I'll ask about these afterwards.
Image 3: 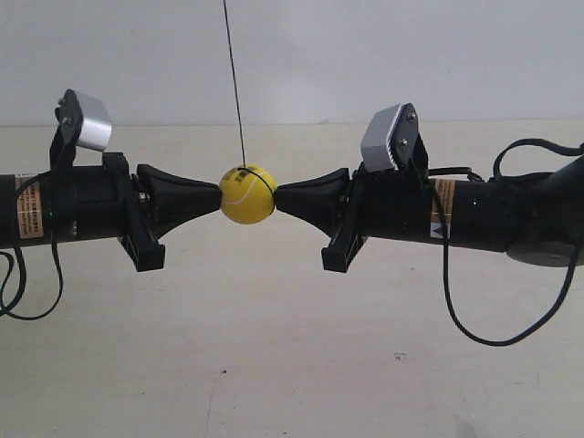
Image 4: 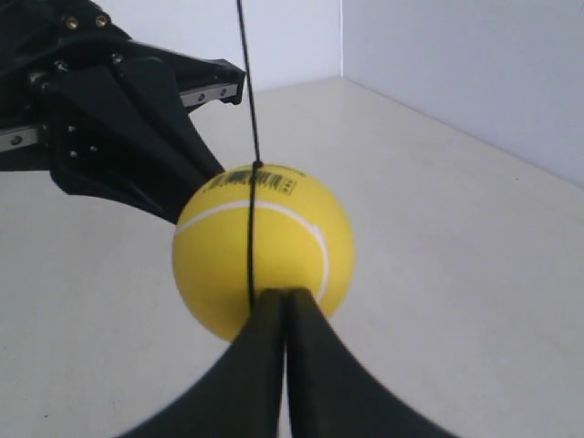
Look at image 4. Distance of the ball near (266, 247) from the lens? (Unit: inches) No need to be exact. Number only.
4

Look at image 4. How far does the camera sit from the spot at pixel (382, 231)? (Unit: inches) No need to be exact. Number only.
17

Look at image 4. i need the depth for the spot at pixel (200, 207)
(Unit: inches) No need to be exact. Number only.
5

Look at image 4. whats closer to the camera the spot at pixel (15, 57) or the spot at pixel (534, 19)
spot at pixel (15, 57)

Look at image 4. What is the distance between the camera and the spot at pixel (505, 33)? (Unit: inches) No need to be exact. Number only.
22

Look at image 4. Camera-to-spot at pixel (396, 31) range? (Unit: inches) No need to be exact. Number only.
30

